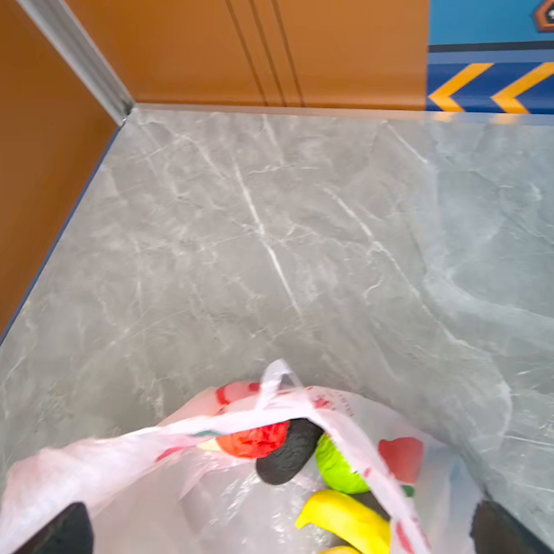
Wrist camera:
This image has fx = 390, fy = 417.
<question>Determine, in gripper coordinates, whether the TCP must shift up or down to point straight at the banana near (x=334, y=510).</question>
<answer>You'd move down.</answer>
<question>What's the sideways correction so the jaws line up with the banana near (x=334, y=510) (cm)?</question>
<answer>My estimate is 5.2cm right.</answer>
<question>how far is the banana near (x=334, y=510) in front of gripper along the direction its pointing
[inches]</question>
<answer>7.0in.</answer>
